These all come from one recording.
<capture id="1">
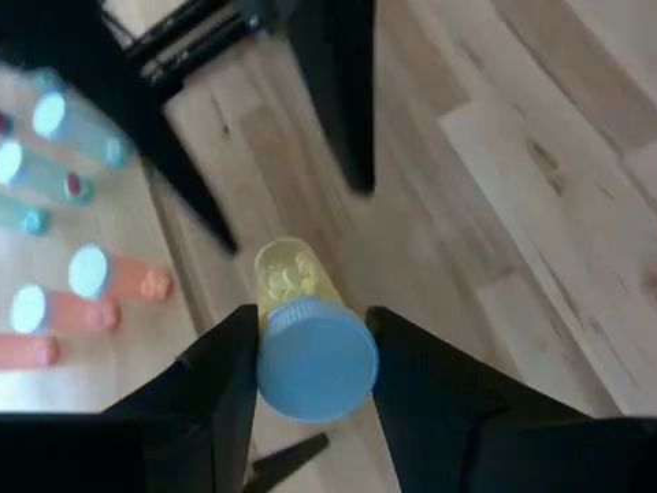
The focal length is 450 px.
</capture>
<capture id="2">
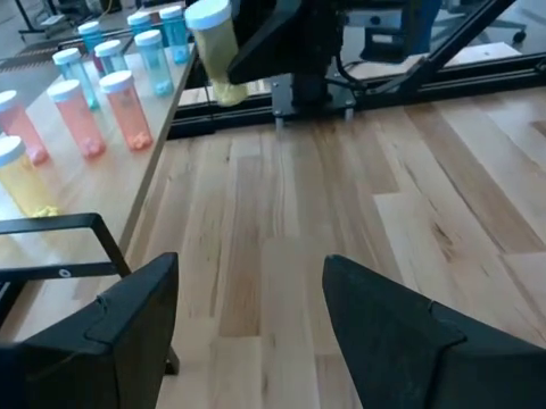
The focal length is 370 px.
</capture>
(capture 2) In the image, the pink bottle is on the left.
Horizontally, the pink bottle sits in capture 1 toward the left.
